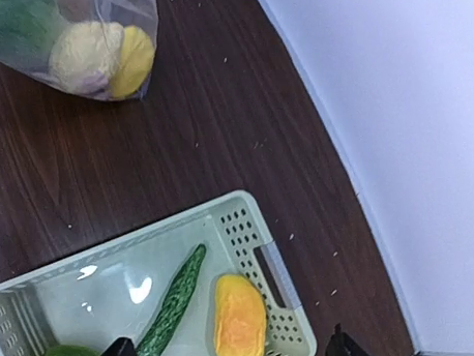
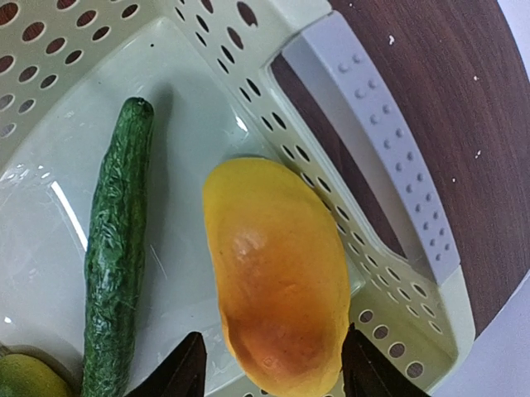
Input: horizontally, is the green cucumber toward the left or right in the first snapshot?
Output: Left.
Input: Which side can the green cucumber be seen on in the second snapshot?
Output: Left.
